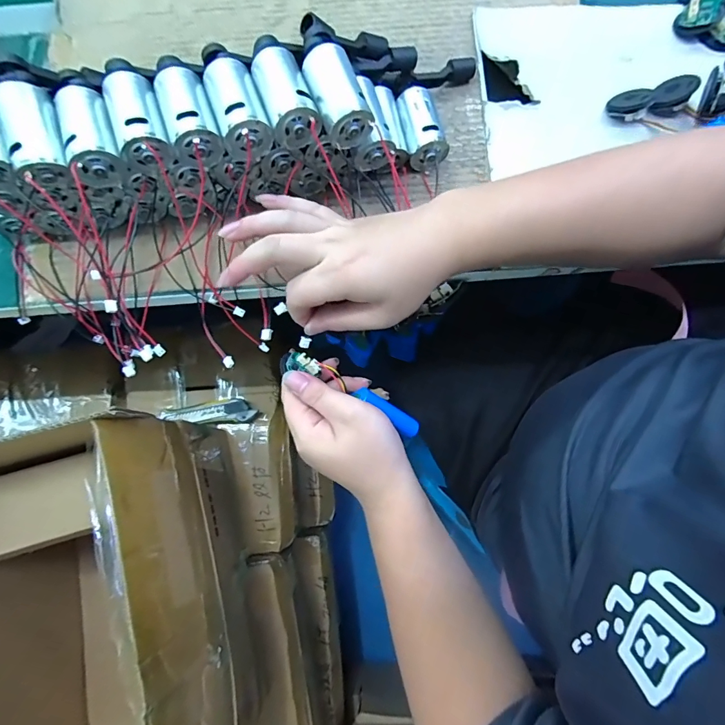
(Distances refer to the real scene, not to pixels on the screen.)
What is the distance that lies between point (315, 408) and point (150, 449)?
174 mm

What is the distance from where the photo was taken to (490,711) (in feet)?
0.859

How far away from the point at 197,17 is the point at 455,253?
1.262ft

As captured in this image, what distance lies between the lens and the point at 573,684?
0.664ft

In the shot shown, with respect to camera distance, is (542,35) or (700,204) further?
(542,35)

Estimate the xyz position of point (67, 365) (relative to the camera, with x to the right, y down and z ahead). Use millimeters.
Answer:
(-439, 4, 599)

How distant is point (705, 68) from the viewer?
1.295 ft

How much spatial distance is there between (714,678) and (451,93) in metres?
0.449

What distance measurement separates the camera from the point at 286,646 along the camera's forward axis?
532 millimetres

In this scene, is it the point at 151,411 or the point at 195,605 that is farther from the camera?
the point at 151,411

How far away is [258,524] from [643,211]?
553mm

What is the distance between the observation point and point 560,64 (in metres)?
0.414

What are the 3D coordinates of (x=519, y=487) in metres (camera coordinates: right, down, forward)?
(0.147, 0.118, 0.378)

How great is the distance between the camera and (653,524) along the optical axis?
22.3 cm

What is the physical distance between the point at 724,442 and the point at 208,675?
1.391 ft

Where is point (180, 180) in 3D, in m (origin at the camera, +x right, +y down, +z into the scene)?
(-0.143, -0.143, 0.316)

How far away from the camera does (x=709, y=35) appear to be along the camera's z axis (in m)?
0.389

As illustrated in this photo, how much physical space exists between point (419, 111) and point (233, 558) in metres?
0.545

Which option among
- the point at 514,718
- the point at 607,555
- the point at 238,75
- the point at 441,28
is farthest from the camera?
the point at 441,28

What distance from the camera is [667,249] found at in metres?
0.283

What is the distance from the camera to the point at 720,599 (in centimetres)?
17.2

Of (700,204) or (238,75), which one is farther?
(238,75)

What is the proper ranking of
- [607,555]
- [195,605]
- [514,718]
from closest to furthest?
[607,555], [514,718], [195,605]
